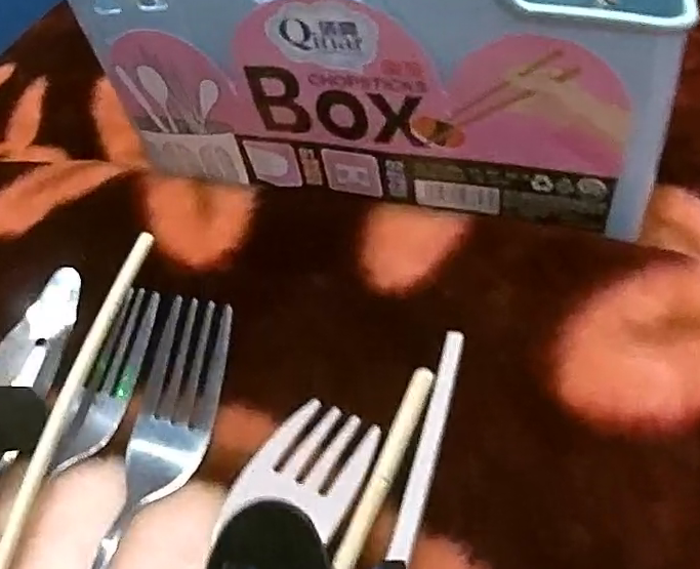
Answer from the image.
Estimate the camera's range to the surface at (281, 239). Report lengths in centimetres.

Approx. 19.8 centimetres

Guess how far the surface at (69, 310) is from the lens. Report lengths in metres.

Approx. 0.193 metres

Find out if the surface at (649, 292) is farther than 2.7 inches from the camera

Yes

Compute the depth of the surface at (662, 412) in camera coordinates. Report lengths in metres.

Approx. 0.142 metres

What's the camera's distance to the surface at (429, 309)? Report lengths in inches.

Approx. 6.8 inches

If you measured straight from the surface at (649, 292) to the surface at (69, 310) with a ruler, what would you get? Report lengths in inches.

Approx. 7.0 inches

